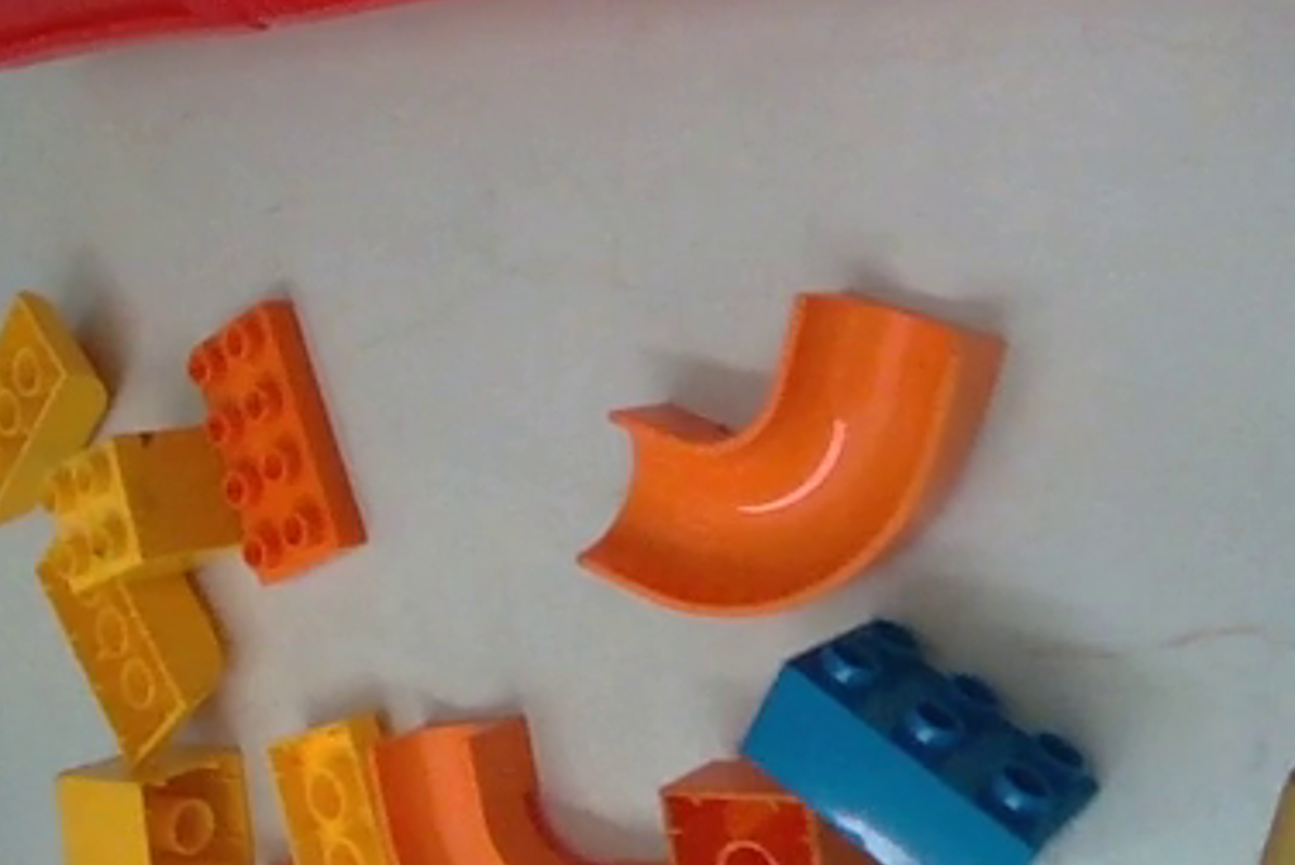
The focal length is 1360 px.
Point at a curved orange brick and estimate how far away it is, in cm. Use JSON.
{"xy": [749, 522], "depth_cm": 24.7}
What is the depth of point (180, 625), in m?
0.35
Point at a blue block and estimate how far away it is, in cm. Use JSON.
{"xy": [904, 752], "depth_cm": 20.8}
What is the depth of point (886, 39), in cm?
23.9
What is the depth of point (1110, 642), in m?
0.22
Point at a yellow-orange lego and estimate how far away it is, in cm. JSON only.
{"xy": [39, 401], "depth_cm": 37.4}
